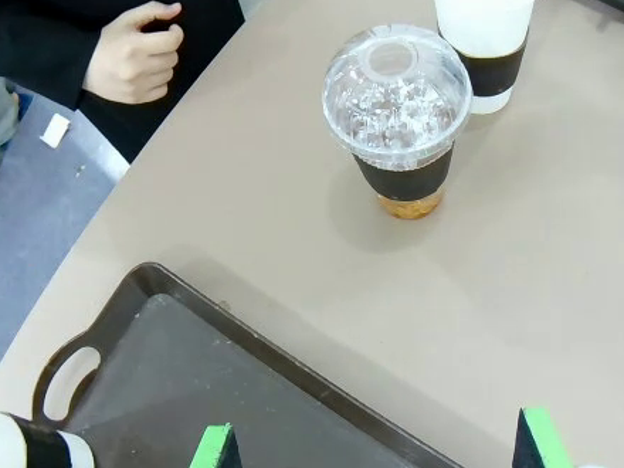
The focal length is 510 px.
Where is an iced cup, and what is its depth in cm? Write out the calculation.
Location: (396, 92)
Edges: (323, 95), (454, 137)
Apparent size = sqrt((454 - 323)**2 + (137 - 95)**2) = 138 px
Physical size ~ 8.1 cm
Depth = focal length * physical size / apparent size = 510 * 8.1 / 138 = 29.9 cm
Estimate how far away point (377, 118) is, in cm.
28.3
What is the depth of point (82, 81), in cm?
46.5
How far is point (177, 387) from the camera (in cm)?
43.2
